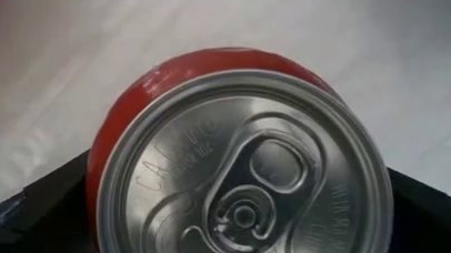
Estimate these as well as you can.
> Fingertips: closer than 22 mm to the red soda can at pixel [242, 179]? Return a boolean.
false
